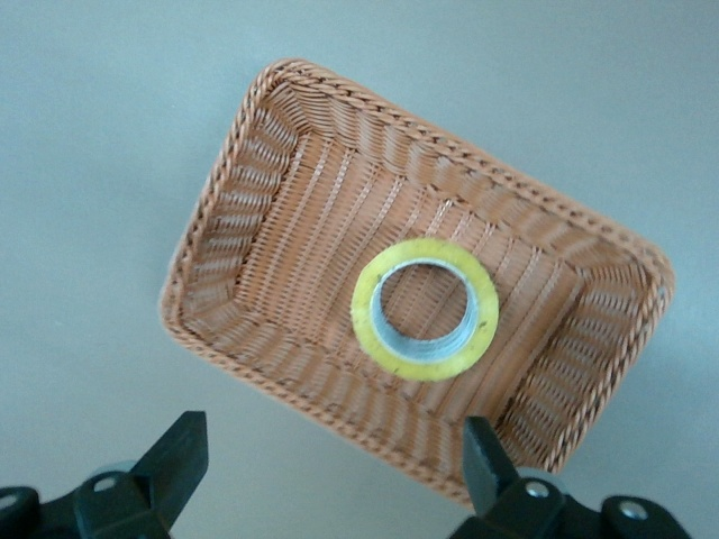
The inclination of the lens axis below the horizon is 80 deg.
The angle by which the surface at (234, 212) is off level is 63 deg.
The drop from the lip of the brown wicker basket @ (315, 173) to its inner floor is 6.0 centimeters.
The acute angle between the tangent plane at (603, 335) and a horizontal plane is 70 deg.
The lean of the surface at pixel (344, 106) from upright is 20 deg.
